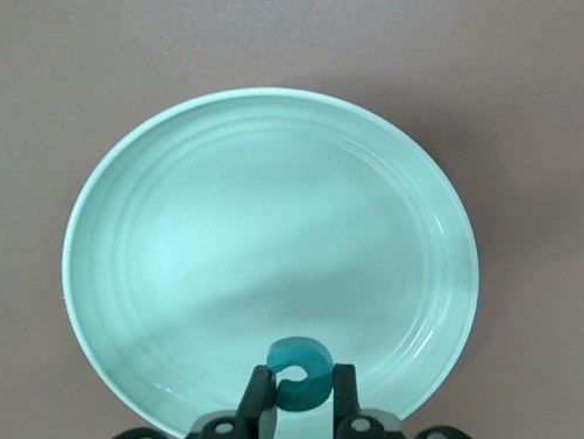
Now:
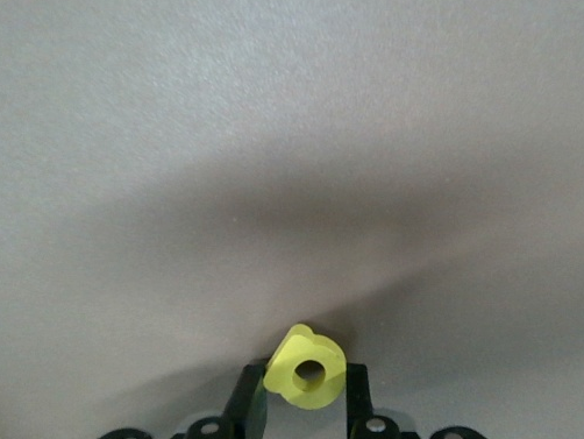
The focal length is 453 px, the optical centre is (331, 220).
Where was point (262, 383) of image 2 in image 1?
on the gripper
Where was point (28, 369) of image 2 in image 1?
[522, 118]
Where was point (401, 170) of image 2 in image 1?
out of view
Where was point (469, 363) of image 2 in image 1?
out of view
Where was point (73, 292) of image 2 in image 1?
[569, 61]
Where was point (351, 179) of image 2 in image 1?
out of view
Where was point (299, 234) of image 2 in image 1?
out of view
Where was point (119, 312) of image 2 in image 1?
out of view
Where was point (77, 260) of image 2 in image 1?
[578, 36]
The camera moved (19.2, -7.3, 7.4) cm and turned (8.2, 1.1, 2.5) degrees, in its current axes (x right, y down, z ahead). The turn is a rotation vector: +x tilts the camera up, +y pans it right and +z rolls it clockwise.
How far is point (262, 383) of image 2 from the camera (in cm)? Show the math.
In image 1: it moves with the camera, so can't triangulate
Depth by eye ≈ 15.2 cm
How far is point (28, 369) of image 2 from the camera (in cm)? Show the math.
In image 1: (522, 118)
Lens distortion: small
Without the rotation = (522, 118) rotated by (-8.2, -1.1, -2.5) degrees = (505, 177)
Shift in x = 505 − 28 = 477 px
Pixels from centre = 505 − 331 = 174 px
Depth = (focal length × move right − pixels from centre × move ahead) ÷ shift = (453 × 19.2 − 174 × 7.4) ÷ 477 = (8697.6 − 1287.6) ÷ 477 = 7410 ÷ 477 = 15.5 cm
